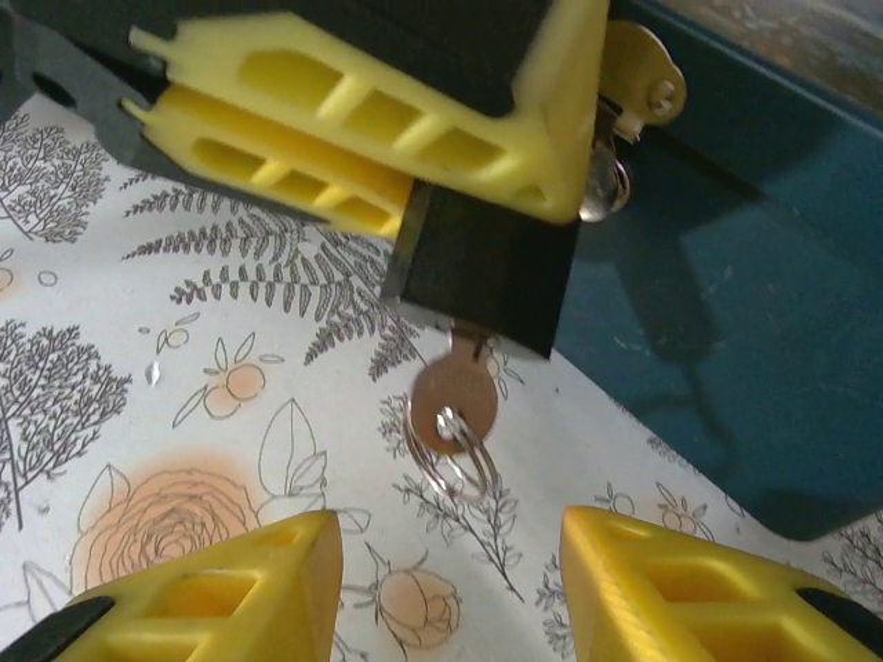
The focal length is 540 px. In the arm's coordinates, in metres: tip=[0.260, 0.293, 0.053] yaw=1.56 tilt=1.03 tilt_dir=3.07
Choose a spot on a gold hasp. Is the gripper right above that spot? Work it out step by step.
Gold hasp: pixel (635, 76)
Going straight down, the gripper lands at: (432, 575)
Gap right in the picture ≈ 0.023 m
Gap up in the picture ≈ 0.057 m
Picture right, in the arm's axes = (cos(yaw), sin(yaw)) = (cos(1.56), sin(1.56)) = (0.011, 1.000)
Picture up, in the arm's axes = (-sin(yaw), cos(yaw)) = (-1.000, 0.011)
Move = gap right × picture right + gap up × picture up = 0.023 × (0.011, 1.000) + 0.057 × (-1.000, 0.011) = (-0.057, 0.024) m
Target = tip + move = (0.260, 0.293) + (-0.057, 0.024) = (0.203, 0.317) m
Distance to move = √((-0.057)² + 0.024²) = 0.062 m
Lined up (within 0.02 m)? 0.062 ≥ 0.02, so no
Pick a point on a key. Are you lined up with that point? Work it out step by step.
Key: pixel (453, 400)
Going straight down, the gripper lands at: (432, 575)
Gap right in the picture ≈ -0.002 m
Gap up in the picture ≈ 0.016 m
Picture right, in the arm's axes = (cos(yaw), sin(yaw)) = (cos(1.56), sin(1.56)) = (0.011, 1.000)
Picture up, in the arm's axes = (-sin(yaw), cos(yaw)) = (-1.000, 0.011)
Move = gap right × picture right + gap up × picture up = -0.002 × (0.011, 1.000) + 0.016 × (-1.000, 0.011) = (-0.016, -0.002) m
Target = tip + move = (0.260, 0.293) + (-0.016, -0.002) = (0.244, 0.291) m
Distance to move = √((-0.016)² + (-0.002)²) = 0.016 m
Lined up (within 0.02 m)? 0.016 < 0.02, so yes
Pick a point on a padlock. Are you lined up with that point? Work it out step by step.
Padlock: pixel (483, 269)
Going straight down, the gripper lands at: (432, 575)
Gap right in the picture ≈ 0.001 m
Gap up in the picture ≈ 0.030 m
Picture right, in the arm's axes = (cos(yaw), sin(yaw)) = (cos(1.56), sin(1.56)) = (0.011, 1.000)
Picture up, in the arm's axes = (-sin(yaw), cos(yaw)) = (-1.000, 0.011)
Move = gap right × picture right + gap up × picture up = 0.001 × (0.011, 1.000) + 0.030 × (-1.000, 0.011) = (-0.030, 0.001) m
Target = tip + move = (0.260, 0.293) + (-0.030, 0.001) = (0.230, 0.294) m
Distance to move = √((-0.030)² + 0.001²) = 0.030 m
Lined up (within 0.02 m)? 0.030 ≥ 0.02, so no
